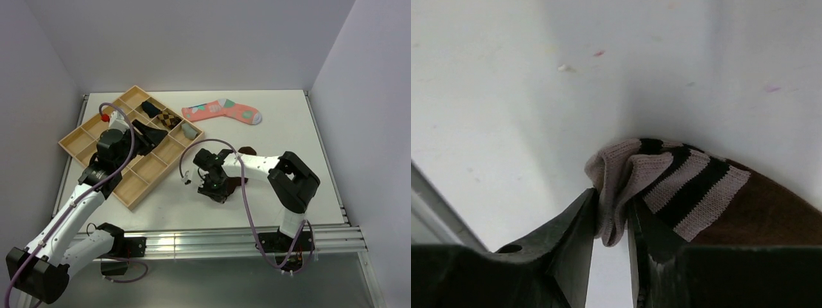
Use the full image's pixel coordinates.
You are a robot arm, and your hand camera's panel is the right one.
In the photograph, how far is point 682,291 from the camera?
38mm

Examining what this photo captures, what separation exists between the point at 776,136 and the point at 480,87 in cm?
12.7

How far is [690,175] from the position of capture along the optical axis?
13.0cm

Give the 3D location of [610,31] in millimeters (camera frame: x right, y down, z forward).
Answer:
(-2, -43, 103)

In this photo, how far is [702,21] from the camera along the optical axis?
96 mm

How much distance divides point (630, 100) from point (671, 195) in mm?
50

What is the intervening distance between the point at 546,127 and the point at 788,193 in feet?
0.380

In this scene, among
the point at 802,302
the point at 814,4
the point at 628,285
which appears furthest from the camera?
the point at 628,285

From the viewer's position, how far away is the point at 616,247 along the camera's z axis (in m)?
0.187

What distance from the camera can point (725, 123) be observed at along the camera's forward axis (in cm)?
11.8

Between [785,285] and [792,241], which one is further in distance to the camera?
[792,241]

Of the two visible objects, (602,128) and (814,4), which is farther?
(602,128)

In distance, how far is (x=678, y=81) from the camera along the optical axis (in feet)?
0.362

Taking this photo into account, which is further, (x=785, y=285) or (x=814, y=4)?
(x=814, y=4)

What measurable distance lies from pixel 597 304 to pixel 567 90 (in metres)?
0.201

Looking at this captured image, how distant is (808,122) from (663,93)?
5.8 cm

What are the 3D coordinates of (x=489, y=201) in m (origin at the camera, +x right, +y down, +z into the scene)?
(-0.077, 0.029, 0.177)

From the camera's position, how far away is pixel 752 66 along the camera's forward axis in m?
0.102

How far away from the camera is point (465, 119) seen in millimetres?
139

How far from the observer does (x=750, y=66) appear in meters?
0.102

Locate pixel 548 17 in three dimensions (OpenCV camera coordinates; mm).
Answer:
(-24, -48, 103)

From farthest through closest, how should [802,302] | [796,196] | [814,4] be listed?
[796,196], [814,4], [802,302]

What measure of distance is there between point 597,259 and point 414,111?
13.9 cm
